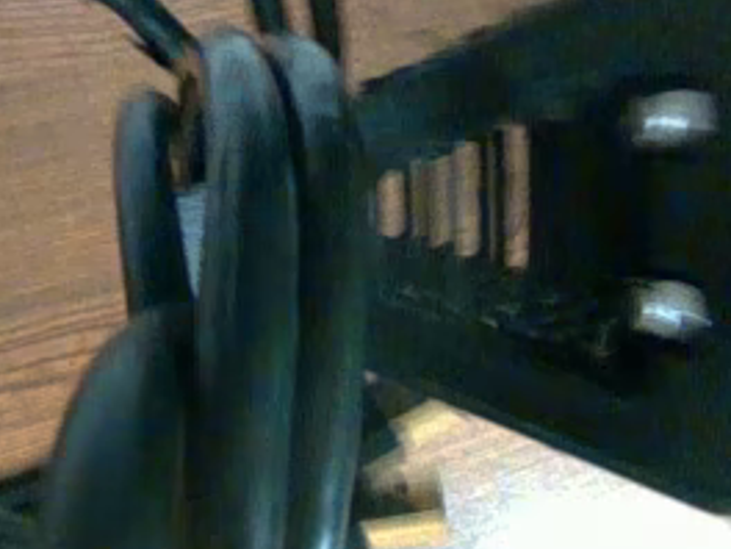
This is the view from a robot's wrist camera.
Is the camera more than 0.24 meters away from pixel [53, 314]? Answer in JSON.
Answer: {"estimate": true}
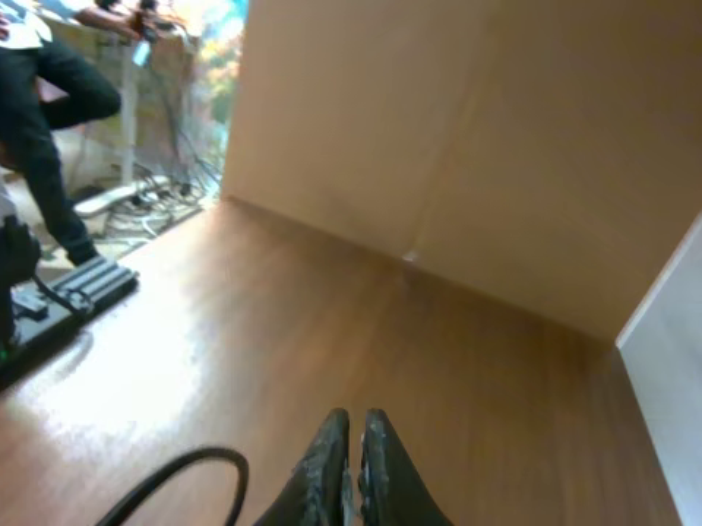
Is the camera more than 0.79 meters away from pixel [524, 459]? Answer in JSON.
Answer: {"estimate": false}
